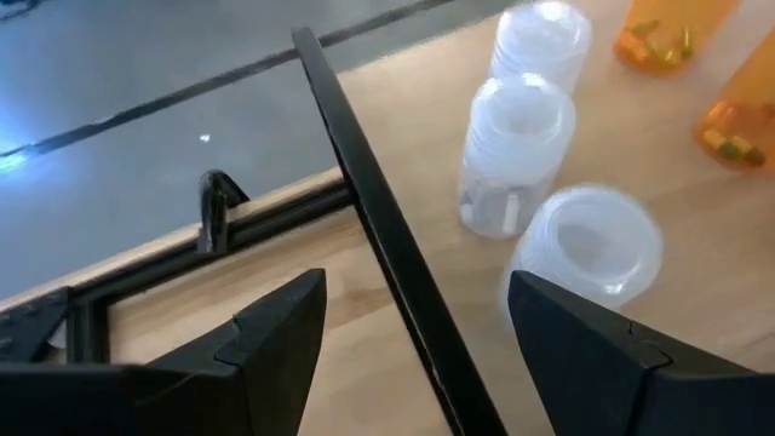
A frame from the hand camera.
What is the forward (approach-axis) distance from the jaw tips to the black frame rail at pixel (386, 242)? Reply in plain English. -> The gripper's remaining advance to be level with the black frame rail at pixel (386, 242) is 0.027 metres.
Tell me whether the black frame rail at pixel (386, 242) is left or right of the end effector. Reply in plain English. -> In this image, the black frame rail at pixel (386, 242) sits on the gripper's left.
